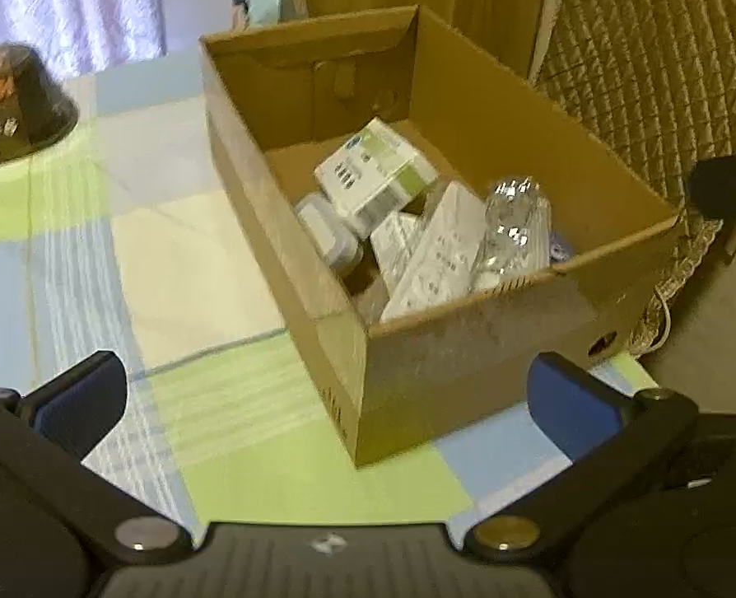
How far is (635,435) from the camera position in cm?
8.5

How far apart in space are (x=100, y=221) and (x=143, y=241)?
49 mm

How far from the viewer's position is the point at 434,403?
1.095 feet

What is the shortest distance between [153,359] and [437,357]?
0.670 feet

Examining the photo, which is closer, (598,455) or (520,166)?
(598,455)

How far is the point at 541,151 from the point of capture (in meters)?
0.43

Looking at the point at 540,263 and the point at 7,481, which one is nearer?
the point at 7,481

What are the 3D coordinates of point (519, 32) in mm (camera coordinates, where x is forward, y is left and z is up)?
(969, -268, 452)

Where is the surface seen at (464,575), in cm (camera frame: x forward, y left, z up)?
(5.9, -1.0, -2.9)

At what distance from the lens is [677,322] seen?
935mm

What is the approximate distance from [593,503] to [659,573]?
0.02m

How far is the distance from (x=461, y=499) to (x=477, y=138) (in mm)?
302

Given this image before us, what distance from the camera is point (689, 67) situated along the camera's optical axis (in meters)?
0.68

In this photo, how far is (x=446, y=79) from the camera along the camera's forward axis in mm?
523

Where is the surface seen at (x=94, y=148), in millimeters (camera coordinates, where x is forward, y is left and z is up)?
(553, 271, 144)

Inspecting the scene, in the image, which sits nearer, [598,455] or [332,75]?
[598,455]

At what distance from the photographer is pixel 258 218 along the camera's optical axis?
402mm

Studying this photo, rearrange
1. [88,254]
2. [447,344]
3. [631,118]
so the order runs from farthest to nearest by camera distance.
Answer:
[631,118], [88,254], [447,344]

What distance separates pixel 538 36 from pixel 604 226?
2.412 ft

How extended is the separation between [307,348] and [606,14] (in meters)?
0.69

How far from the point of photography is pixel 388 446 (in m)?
0.35

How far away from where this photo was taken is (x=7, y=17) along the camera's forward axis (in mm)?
1207

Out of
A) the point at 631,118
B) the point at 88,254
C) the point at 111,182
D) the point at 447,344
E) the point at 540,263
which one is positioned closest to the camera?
the point at 447,344
